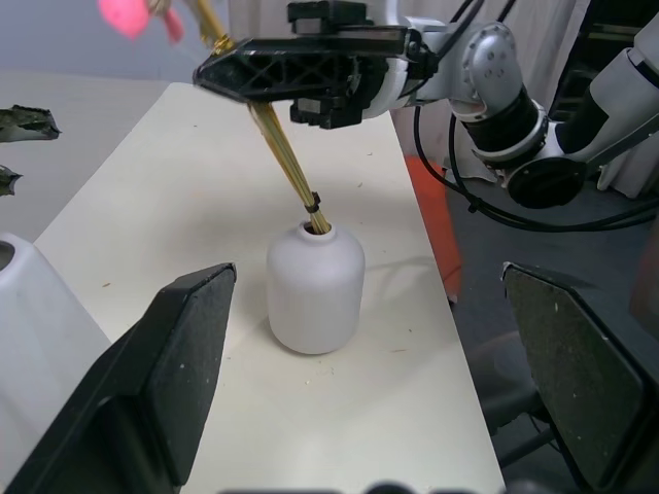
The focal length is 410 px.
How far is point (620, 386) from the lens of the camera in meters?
0.063

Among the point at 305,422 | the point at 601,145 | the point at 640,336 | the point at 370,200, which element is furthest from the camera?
the point at 370,200

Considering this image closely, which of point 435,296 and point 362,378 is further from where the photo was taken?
point 435,296

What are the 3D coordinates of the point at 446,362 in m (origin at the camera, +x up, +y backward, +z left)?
(-0.084, -0.302, -0.086)

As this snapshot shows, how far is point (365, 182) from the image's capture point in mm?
491

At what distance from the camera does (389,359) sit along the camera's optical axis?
0.302m

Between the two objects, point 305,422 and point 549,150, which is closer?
point 305,422

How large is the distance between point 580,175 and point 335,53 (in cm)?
25.8

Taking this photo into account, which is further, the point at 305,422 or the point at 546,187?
the point at 546,187

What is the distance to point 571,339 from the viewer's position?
0.246ft

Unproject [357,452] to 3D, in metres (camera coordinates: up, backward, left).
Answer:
(-0.125, -0.251, -0.017)

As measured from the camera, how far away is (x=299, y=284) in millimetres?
251

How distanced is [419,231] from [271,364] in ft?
0.704

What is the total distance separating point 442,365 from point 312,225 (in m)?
0.142

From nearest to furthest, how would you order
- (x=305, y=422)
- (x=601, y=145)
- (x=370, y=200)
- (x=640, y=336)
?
(x=640, y=336) → (x=305, y=422) → (x=601, y=145) → (x=370, y=200)

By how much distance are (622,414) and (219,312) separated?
0.251 feet

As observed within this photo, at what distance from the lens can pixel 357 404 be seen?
0.274 m

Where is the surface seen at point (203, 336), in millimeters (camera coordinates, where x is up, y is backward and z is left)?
(-17, -79, 25)

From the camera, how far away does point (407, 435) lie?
0.260 metres

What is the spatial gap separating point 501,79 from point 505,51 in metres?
0.019

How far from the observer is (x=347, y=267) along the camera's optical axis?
26.5cm

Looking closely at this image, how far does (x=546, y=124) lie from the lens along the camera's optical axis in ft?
1.104
